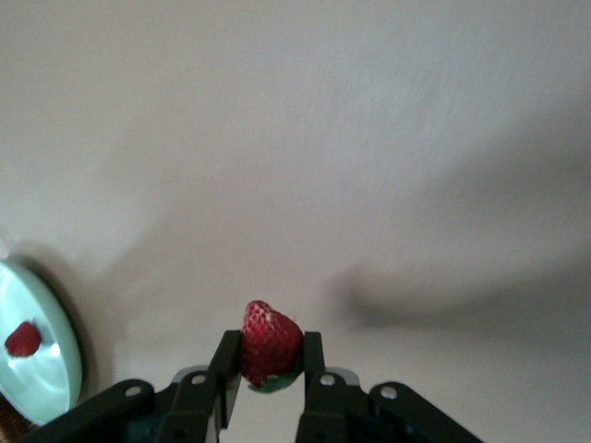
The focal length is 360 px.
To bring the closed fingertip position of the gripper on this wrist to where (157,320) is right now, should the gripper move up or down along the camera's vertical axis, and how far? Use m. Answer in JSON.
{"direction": "down", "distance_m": 0.022}

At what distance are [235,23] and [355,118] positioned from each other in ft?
0.300

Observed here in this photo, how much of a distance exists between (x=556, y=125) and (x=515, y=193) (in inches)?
1.22

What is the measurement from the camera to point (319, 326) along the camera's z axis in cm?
22.1

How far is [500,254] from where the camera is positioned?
0.165 metres

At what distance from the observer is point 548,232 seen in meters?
0.154

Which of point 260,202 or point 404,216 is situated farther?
point 260,202

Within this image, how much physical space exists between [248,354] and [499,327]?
0.121 metres

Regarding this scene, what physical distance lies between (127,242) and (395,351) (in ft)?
0.731

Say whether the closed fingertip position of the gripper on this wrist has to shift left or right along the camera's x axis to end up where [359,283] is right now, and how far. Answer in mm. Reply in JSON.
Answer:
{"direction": "right", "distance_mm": 46}

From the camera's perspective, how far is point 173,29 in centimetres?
22.3

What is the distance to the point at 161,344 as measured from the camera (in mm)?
302

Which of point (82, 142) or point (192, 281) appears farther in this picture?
point (82, 142)

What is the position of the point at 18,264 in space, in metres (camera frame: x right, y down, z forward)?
(-0.311, 0.046, 0.393)

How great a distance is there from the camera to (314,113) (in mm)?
192

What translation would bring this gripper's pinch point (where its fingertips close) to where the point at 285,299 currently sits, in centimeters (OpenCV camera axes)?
(0.3, -1.1, 6.5)

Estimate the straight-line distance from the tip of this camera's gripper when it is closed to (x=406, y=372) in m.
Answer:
0.084

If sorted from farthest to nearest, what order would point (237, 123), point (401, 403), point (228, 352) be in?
1. point (237, 123)
2. point (228, 352)
3. point (401, 403)

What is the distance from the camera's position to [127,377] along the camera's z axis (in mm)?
339

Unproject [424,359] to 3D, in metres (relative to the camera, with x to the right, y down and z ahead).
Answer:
(0.069, 0.075, 0.194)

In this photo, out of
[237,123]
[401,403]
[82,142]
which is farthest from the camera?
[82,142]

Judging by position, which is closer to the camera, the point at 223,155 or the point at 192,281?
the point at 223,155

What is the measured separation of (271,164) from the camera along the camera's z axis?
0.212 meters

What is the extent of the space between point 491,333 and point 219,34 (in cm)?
22.0

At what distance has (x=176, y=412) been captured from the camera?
9.8cm

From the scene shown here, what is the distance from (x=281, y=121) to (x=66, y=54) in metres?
0.202

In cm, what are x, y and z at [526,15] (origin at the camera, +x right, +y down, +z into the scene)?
(9.1, -8.3, 14.1)
